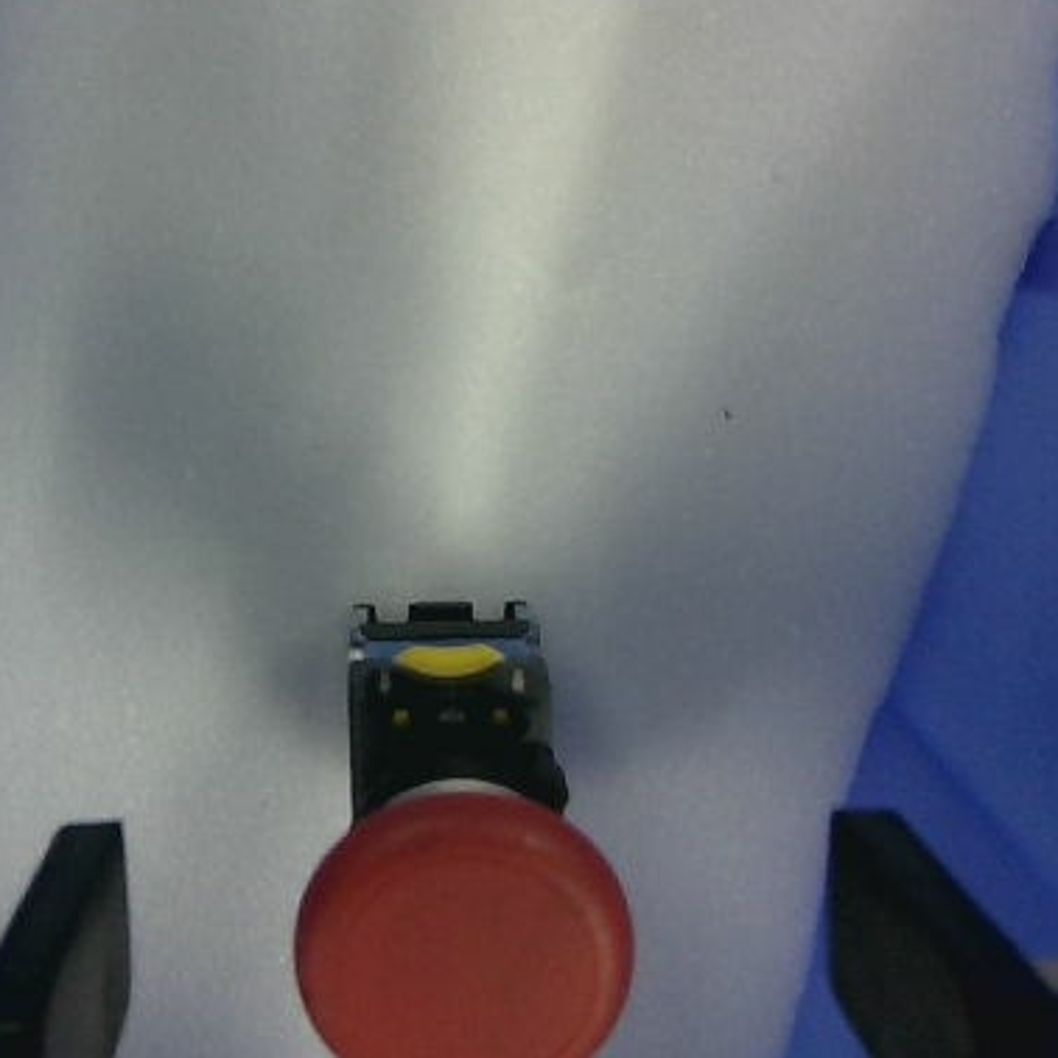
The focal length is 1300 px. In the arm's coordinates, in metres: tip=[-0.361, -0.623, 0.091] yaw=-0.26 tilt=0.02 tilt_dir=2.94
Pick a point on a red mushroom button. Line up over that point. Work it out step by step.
Red mushroom button: pixel (460, 936)
Going straight down, the gripper lands at: (470, 857)
Error right in the image ≈ -0.003 m
Error up in the image ≈ -0.002 m
Image right, in the arm's axes = (cos(yaw), sin(yaw)) = (cos(-0.26), sin(-0.26)) = (0.966, -0.257)
Image up, in the arm's axes = (-sin(yaw), cos(yaw)) = (0.257, 0.966)
Move = error right × image right + error up × image up = -0.003 × (0.966, -0.257) + (-0.002) × (0.257, 0.966) = (-0.003, -0.001) m
Target = tip + move = (-0.361, -0.623) + (-0.003, -0.001) = (-0.364, -0.624) m
Distance to move = √((-0.003)² + (-0.001)²) = 0.003 m
Lined up to begin with (within 0.02 m)? 0.003 < 0.02, so yes
